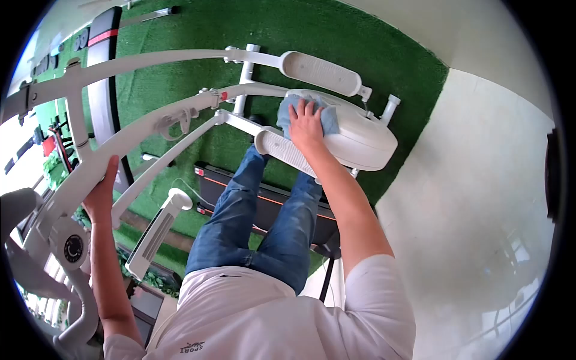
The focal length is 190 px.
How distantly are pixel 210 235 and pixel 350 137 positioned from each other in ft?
1.751

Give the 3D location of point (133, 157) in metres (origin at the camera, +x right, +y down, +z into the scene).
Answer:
(-1.315, -0.167, 1.284)

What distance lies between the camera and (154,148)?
1.224m

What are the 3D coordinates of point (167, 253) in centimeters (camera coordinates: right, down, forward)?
(-117.0, 80.7, 156.4)

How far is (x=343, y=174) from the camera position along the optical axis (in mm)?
400

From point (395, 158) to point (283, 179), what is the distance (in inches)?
31.08

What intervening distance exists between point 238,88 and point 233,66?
227 millimetres

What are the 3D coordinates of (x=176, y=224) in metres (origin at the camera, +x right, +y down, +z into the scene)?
(-1.176, 0.556, 1.832)

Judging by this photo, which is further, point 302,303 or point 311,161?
point 311,161

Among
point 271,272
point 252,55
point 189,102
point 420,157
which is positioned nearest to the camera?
point 189,102

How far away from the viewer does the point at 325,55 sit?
767mm

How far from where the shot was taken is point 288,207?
71.0 cm

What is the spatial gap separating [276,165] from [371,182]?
70.3 centimetres

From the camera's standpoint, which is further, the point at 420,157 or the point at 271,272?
the point at 420,157

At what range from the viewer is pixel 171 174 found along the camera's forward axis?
4.404ft

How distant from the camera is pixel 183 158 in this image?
4.088 feet

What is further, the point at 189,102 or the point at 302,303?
the point at 189,102

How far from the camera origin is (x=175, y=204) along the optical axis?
138.0cm

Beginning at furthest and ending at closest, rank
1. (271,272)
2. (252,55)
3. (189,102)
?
(252,55) → (271,272) → (189,102)

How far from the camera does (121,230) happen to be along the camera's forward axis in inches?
59.80

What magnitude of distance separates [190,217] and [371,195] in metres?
1.661

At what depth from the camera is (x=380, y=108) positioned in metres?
0.864

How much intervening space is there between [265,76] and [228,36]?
31.0 cm
